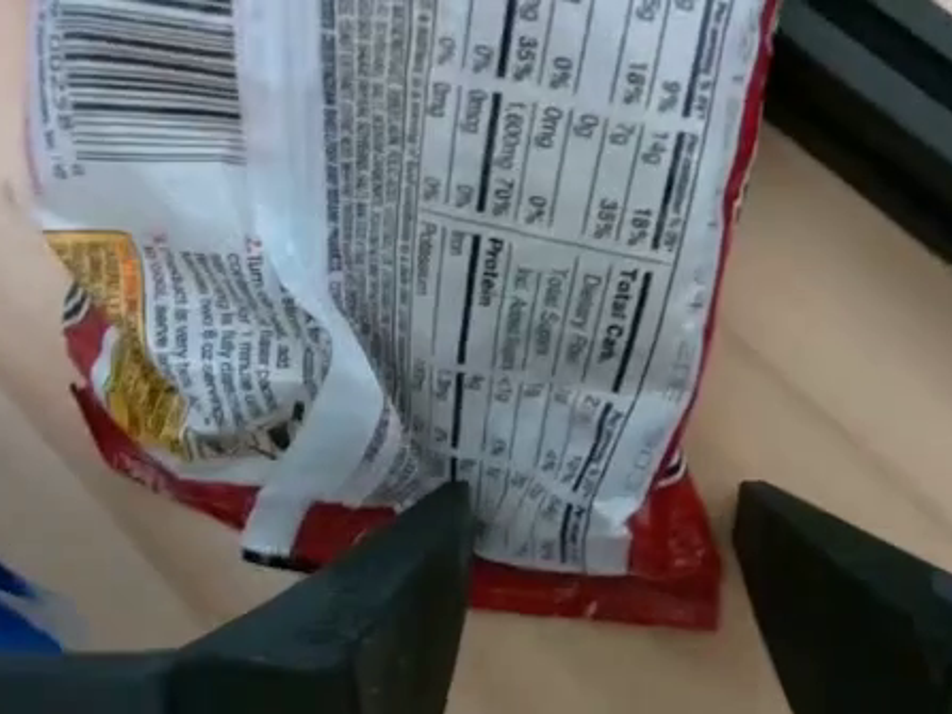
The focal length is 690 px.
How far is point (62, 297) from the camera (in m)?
0.127
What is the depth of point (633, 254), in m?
0.086
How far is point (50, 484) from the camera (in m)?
0.121
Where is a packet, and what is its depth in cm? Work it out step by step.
Pixel: (390, 195)
Edge pixels: (55, 253), (711, 312)
Size in pixels = sqrt((711 - 55)^2 + (312 - 253)^2) = 659 px
Physical size: about 8.7 cm
Depth = focal length * physical size / size in pixels = 690 * 8.7 / 659 = 9.1 cm
